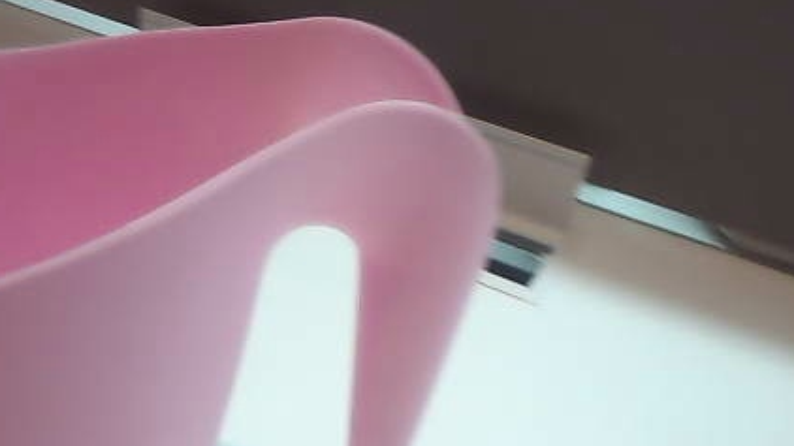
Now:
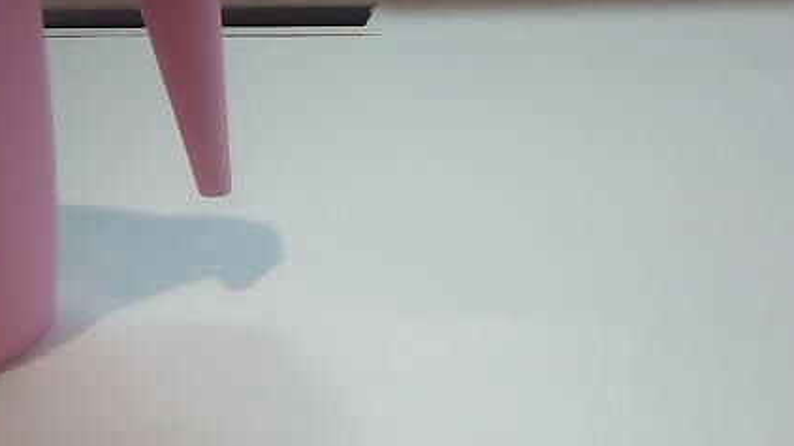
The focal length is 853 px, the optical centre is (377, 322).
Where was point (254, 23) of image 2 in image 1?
hidden
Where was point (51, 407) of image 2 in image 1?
out of view
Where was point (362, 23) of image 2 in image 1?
[531, 283]
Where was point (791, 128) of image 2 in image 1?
out of view
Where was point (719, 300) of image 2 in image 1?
out of view
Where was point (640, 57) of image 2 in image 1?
out of view
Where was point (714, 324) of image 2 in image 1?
out of view
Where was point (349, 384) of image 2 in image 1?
out of view
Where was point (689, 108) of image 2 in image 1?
out of view
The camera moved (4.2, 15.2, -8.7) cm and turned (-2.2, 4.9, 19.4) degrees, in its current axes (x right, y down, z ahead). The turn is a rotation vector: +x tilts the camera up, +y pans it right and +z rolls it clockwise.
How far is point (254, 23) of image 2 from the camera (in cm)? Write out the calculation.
Match in image 1: hidden, so can't triangulate
Estimated depth: about 65.2 cm
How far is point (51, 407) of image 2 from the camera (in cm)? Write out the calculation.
Match in image 1: out of view, so can't triangulate
Estimated depth: about 31.5 cm
